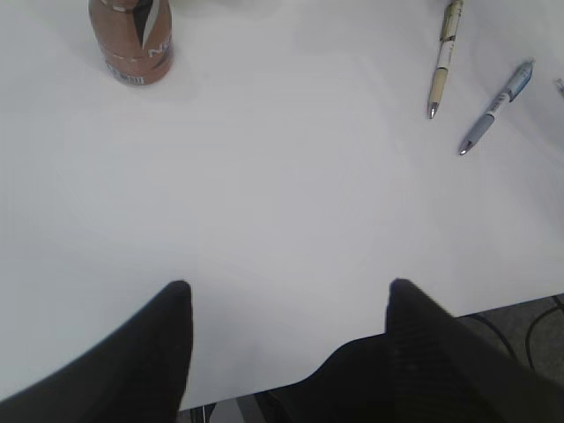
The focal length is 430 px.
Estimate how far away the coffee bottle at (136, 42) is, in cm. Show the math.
Physical size ≈ 5.2 cm
Opposite edges: (98, 42), (172, 42)
Apparent size = 172 - 98 = 74 px
Depth = focal length × physical size / apparent size = 430 × 5.2 / 74 = 30.2 cm
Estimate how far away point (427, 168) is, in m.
0.44
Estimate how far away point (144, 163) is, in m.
0.37
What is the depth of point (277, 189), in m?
0.39
